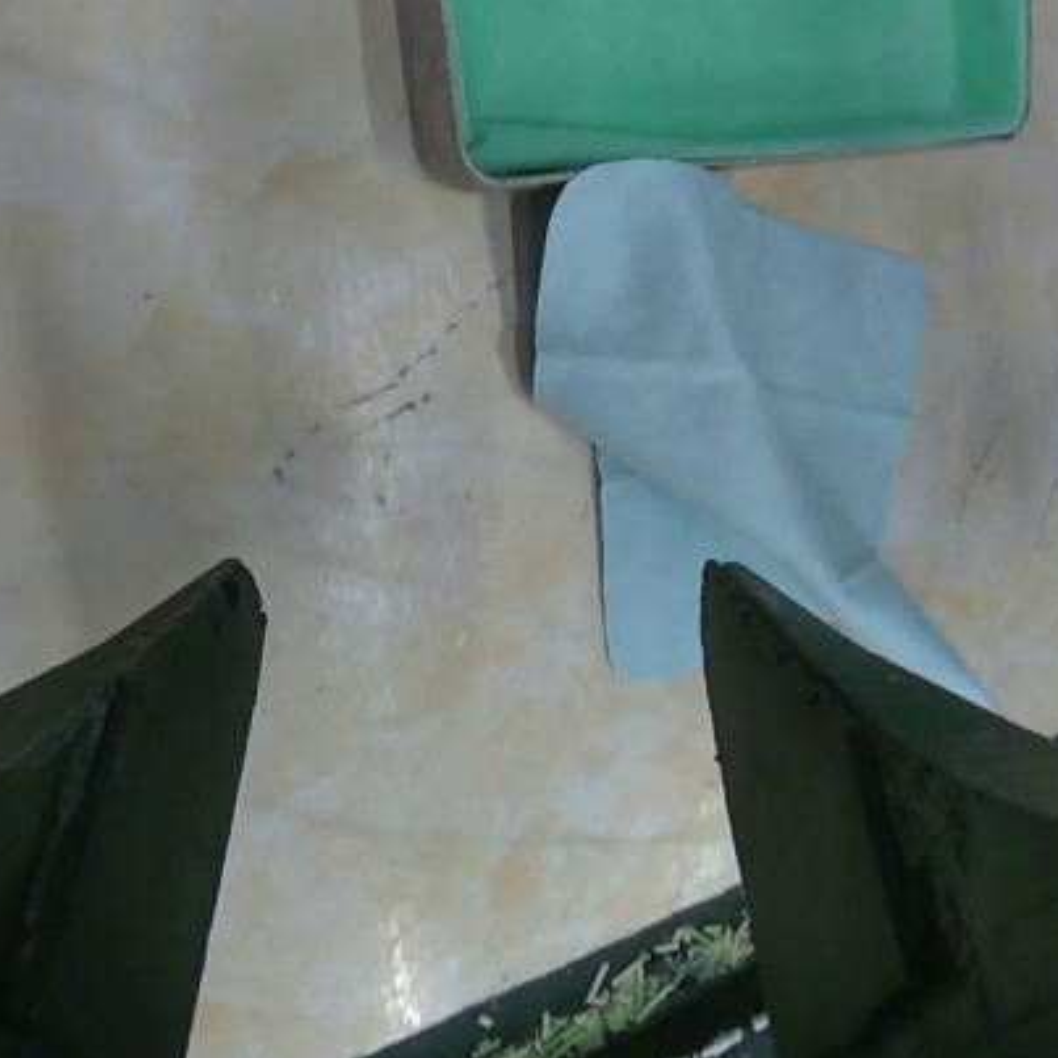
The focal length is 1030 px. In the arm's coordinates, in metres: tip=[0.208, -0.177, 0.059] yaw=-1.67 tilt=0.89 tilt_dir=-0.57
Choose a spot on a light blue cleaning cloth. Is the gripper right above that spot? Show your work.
Light blue cleaning cloth: at (733, 350)
Spot straight below the gripper: (353, 536)
Error right in the image: about 0.075 m
Error up in the image: about 0.034 m
Image right, in the arm's axes = (cos(yaw), sin(yaw)) = (cos(-1.67), sin(-1.67)) = (-0.099, -0.995)
Image up, in the arm's axes = (-sin(yaw), cos(yaw)) = (0.995, -0.099)
Move = error right * image right + error up * image up = 0.075 * (-0.099, -0.995) + 0.034 * (0.995, -0.099) = (0.026, -0.078) m
Goal = tip + move = (0.208, -0.177) + (0.026, -0.078) = (0.234, -0.255) m
Distance to move = sqrt(0.026^2 + (-0.078)^2) = 0.082 m
Lined up (within 0.02 m)? 0.082 >= 0.02, so no
